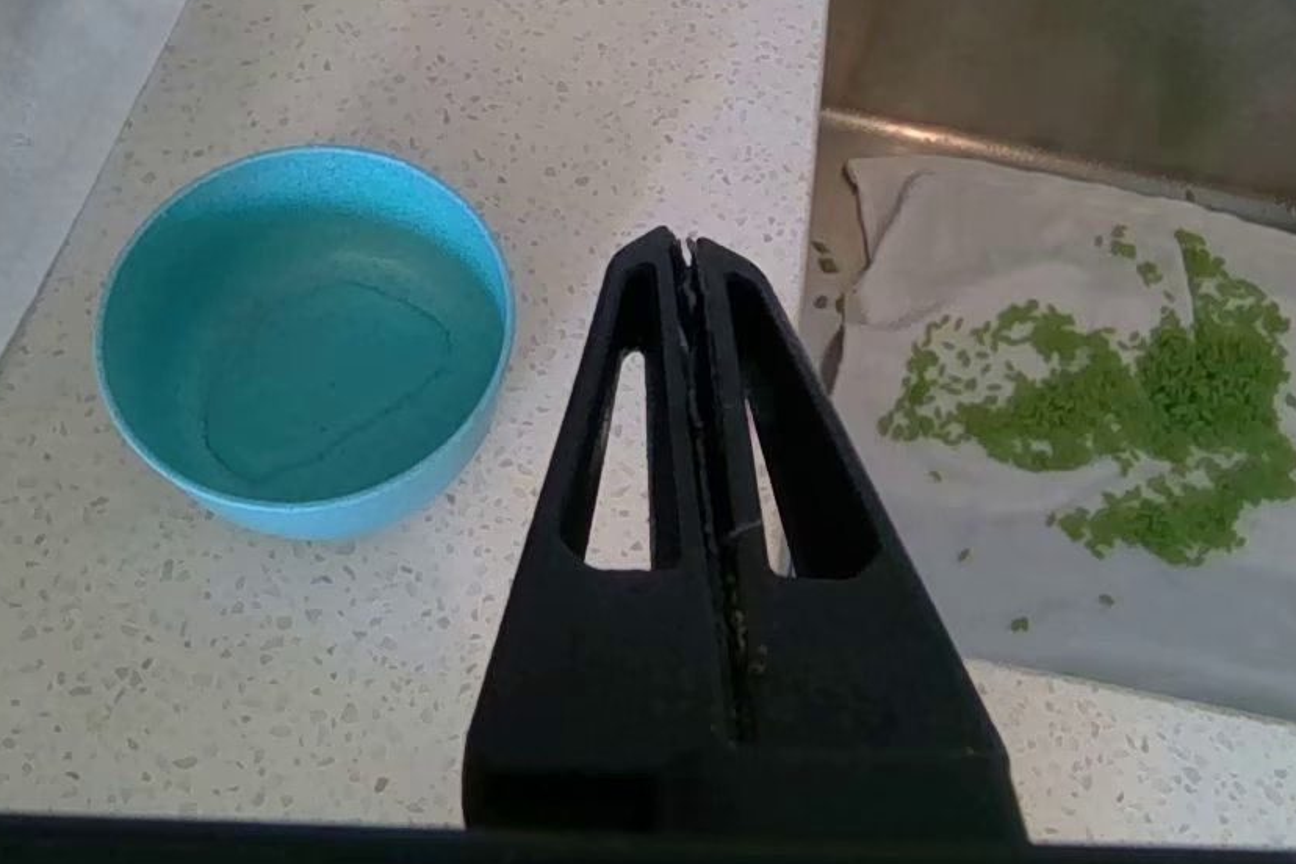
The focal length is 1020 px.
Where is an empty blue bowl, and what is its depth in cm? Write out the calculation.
Pixel: (304, 340)
Edges: (240, 524), (365, 151)
Span in the image = √((365 − 240)² + (524 − 151)²) = 393 px
True span ≈ 11.0 cm
Depth = focal length × true span ÷ span in the image = 1020 × 11.0 ÷ 393 = 28.5 cm
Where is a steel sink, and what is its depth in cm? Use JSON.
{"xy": [1071, 60], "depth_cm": 59.1}
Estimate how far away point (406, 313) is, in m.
0.32
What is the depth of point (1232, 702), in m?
0.51
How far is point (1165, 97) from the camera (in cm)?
60.5
